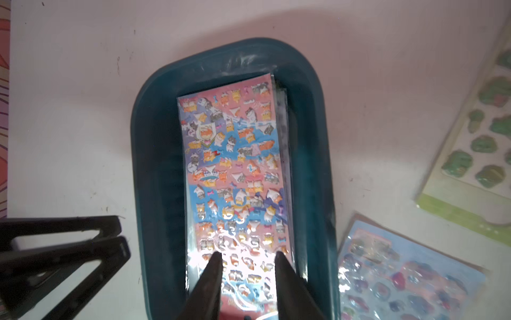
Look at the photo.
Operator: depth from camera for the animal sticker sheet at pixel (x=235, y=166)
Options: 17.7 centimetres | 35.0 centimetres
Robot: 17.7 centimetres
Operator: depth from camera for the teal storage box at pixel (x=149, y=155)
Options: 8.3 centimetres | 17.7 centimetres | 12.1 centimetres
Robot: 17.7 centimetres
Operator: left/right distance from the fingertips to the teal storage box at pixel (x=149, y=155)
Options: 9.8 centimetres left | 9.8 centimetres right
Robot: 9.8 centimetres left
Operator: Alignment to the animal sticker sheet at pixel (x=235, y=166), two components please: lateral and vertical.
Robot: 1.3 centimetres left; 0.4 centimetres up.
